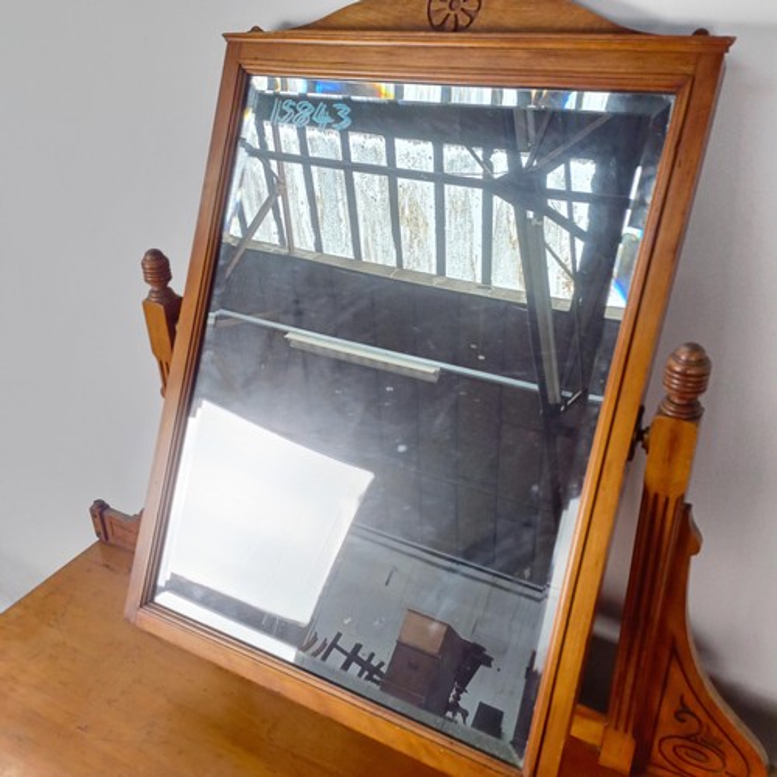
Q: Tell which is farther away: the mirror glass or pixel x=645, y=121.
A: mirror glass
Q: Under 37 centimetres from the camera, pixel x=622, y=188?
A: No.
Q: camera to pixel x=743, y=513 distance pls
Measure in centimeters.
A: 97.3
Q: Quick sanity check: pixel x=27, y=139 more than 260 centimetres out from the camera?
A: No.
Q: Taking depth into account, what's the distance between pixel x=645, y=121 and the mirror glass near x=406, y=384? Measure in centimeters.
A: 32.4
